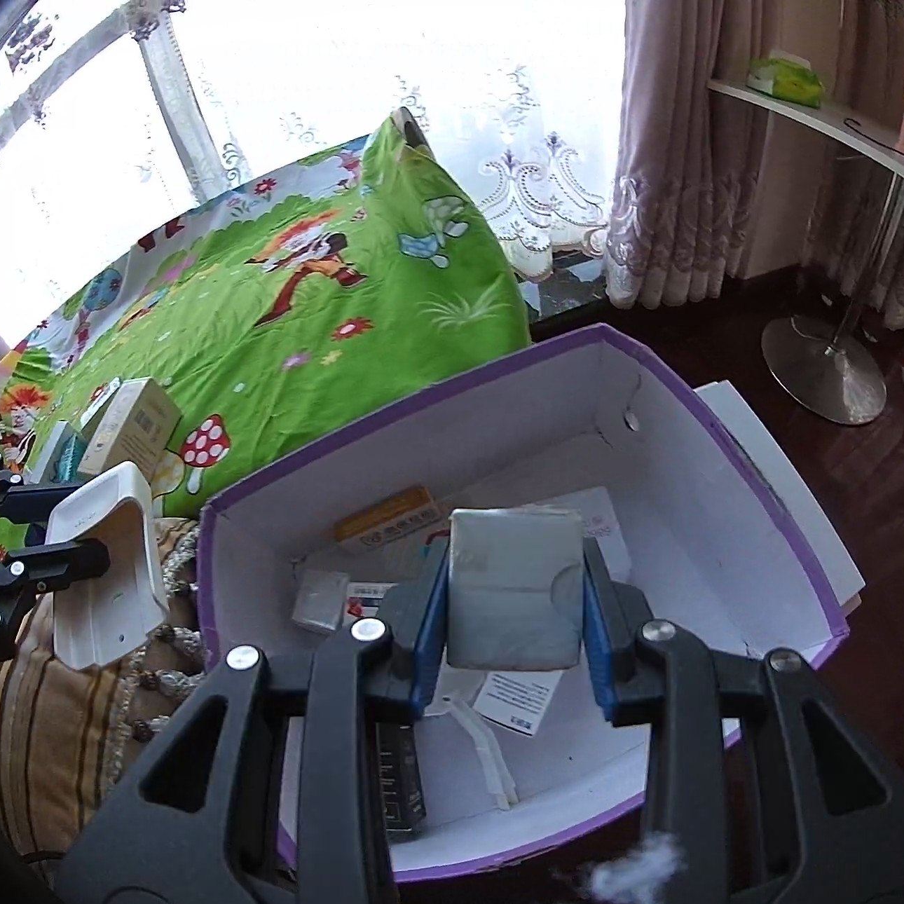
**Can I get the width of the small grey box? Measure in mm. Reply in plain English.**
32 mm, roughly.

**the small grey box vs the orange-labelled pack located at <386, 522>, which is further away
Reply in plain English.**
It's the orange-labelled pack.

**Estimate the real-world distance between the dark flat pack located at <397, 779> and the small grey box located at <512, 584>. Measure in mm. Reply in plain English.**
About 202 mm.

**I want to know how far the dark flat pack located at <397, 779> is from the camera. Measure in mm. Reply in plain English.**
I'd say 187 mm.

